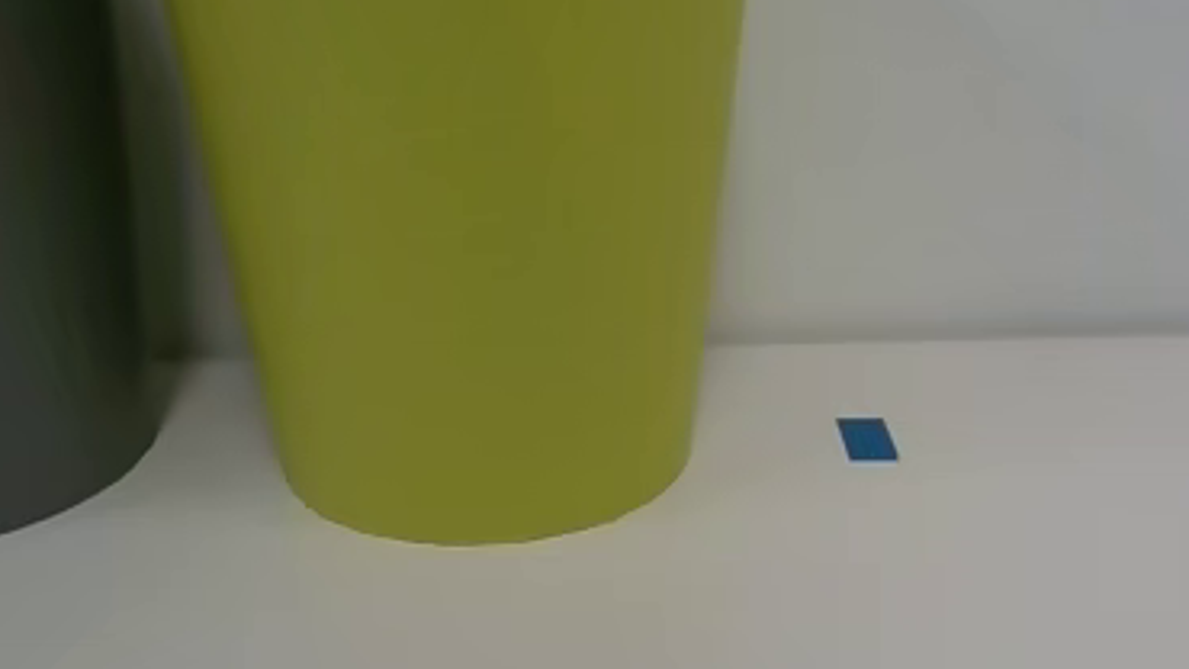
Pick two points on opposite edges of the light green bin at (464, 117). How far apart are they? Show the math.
Physical size ≈ 16.5 cm
Opposite edges: (204, 151), (724, 151)
Size in pixels = 724 - 204 = 520 px
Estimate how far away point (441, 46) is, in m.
0.337
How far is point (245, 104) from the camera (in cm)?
36.6
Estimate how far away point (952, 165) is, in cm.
55.0
